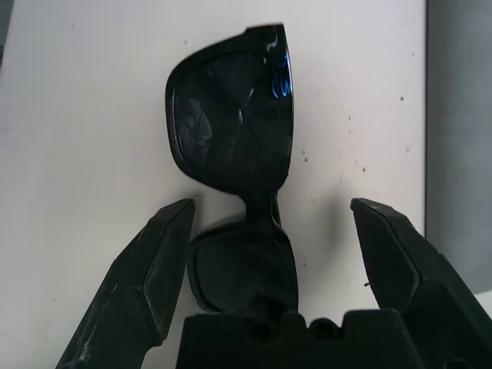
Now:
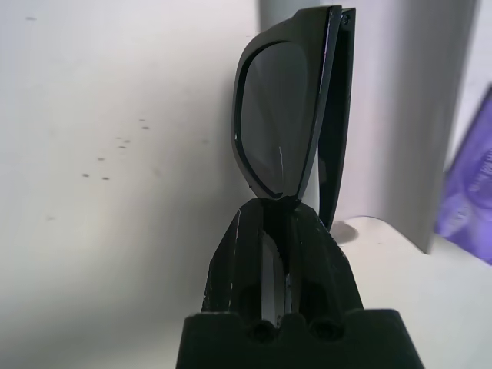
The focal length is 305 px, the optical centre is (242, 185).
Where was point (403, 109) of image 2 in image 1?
out of view
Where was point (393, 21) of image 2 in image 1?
out of view
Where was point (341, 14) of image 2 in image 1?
on the gripper
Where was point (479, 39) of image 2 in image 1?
out of view
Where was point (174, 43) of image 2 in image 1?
[335, 75]
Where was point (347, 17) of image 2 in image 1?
on the gripper
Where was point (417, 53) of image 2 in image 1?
out of view
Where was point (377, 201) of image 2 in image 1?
out of view
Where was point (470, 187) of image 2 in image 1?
out of view
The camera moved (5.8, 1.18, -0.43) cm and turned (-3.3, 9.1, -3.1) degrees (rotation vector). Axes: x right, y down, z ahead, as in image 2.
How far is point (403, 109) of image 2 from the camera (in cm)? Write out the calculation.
Same point in image 1: out of view, so can't triangulate
Depth ≈ 18.9 cm
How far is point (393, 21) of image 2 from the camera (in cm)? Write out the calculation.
Same point in image 1: out of view, so can't triangulate
Depth ≈ 17.7 cm
